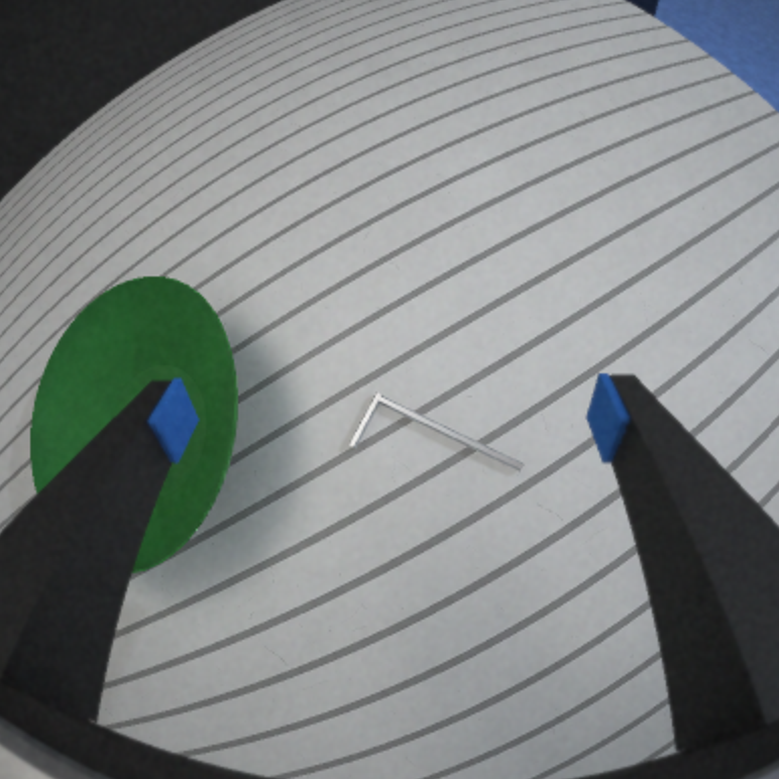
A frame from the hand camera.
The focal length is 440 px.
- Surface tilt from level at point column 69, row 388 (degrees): 43 deg
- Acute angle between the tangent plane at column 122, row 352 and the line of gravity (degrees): 55 deg
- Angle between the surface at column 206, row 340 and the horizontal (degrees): 41 deg
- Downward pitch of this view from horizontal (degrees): 72 deg
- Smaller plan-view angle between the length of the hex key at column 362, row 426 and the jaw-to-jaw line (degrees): 28 deg
